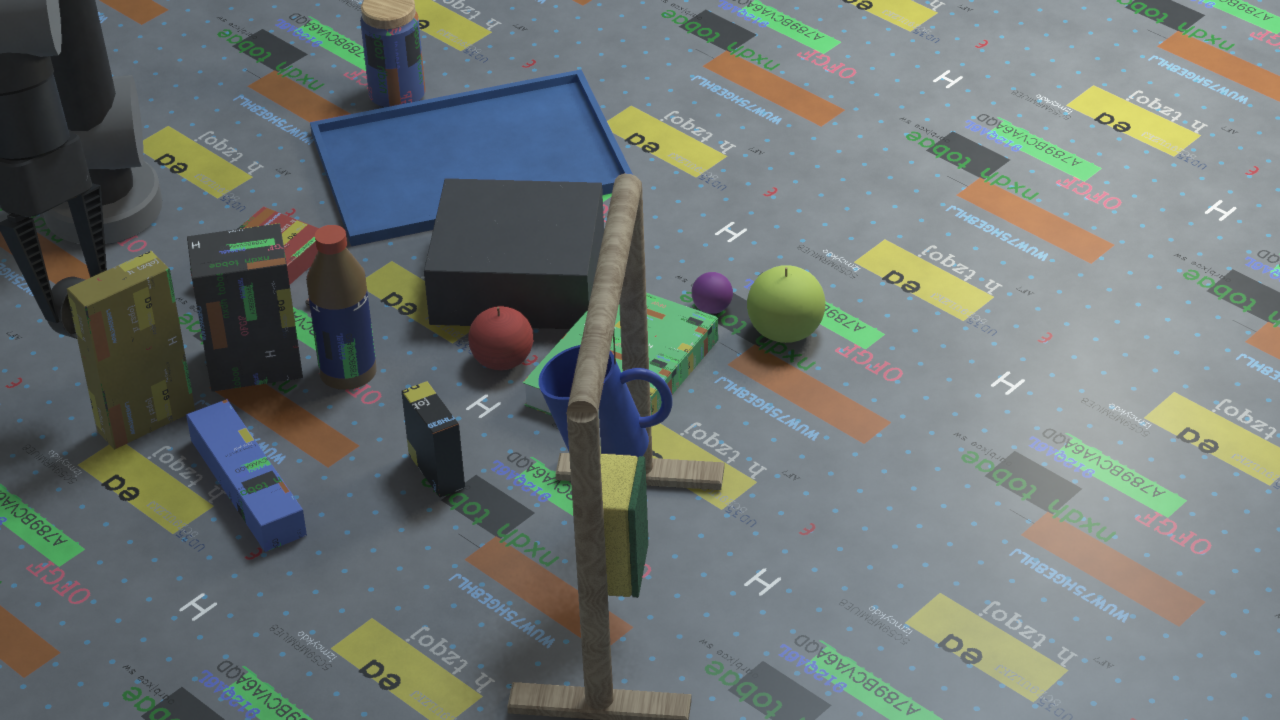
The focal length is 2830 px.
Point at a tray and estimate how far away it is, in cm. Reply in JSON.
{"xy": [462, 141], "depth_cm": 313.6}
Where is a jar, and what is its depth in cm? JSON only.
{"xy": [392, 51], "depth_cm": 313.2}
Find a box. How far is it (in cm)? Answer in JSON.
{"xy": [514, 250], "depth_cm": 287.5}
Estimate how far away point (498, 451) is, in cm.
275.5
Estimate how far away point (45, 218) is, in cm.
303.5
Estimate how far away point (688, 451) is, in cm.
274.7
